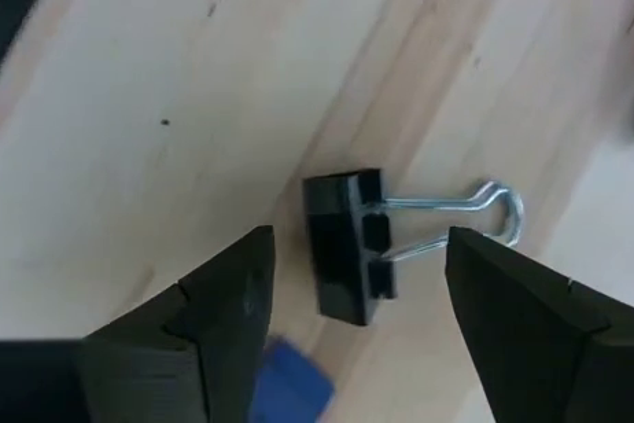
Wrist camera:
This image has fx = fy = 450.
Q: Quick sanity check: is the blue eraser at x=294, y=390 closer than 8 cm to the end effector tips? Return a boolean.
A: True
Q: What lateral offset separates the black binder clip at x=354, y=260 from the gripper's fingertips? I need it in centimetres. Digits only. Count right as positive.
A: -0.4
